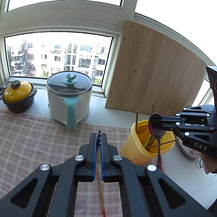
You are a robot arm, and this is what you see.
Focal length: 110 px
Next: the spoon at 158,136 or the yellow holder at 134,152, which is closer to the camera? The spoon, by the look of it.
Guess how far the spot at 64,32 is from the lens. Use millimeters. I'd estimate 398 mm.
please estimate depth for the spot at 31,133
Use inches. Around 13.0 in.
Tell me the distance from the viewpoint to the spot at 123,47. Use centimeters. 38.7 cm, roughly.
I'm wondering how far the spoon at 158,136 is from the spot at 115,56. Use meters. roughly 0.379 m
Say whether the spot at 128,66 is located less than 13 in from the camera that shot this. no
